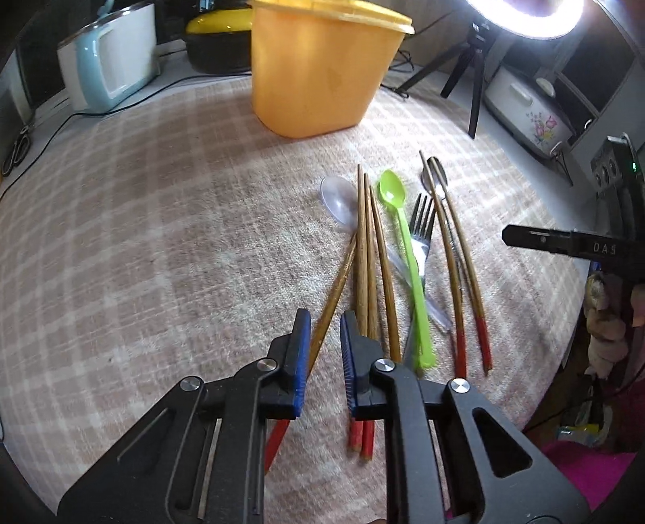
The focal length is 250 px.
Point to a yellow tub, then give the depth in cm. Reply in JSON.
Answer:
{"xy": [318, 72], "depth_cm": 16.0}

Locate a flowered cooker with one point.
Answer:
(528, 113)

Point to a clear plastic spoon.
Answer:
(338, 198)

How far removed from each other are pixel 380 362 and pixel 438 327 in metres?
0.124

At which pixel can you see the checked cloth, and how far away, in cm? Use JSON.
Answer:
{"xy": [161, 241], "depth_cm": 15.7}

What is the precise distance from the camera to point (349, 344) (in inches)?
3.49

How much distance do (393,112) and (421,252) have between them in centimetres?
22.6

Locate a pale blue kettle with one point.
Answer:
(108, 60)

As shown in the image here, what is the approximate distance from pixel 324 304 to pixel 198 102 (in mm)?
279

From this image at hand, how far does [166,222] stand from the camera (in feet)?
0.539

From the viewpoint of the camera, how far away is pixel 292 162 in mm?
215

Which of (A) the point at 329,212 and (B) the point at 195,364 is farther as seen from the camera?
(A) the point at 329,212

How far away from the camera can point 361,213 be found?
19.2 centimetres

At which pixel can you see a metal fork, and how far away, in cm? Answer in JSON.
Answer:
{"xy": [421, 225], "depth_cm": 21.0}

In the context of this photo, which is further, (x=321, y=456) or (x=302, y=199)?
(x=302, y=199)

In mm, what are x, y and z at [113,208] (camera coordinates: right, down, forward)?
(-184, -41, 157)

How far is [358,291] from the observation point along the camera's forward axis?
16.4 centimetres

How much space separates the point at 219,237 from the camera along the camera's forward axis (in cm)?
16.9

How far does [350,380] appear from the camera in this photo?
72 millimetres

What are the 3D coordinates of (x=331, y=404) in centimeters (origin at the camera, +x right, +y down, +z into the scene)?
(0.6, 9.3, 13.6)

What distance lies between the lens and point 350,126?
0.850 ft

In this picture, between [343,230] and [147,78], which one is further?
[147,78]

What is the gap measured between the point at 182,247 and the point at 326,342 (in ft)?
0.398
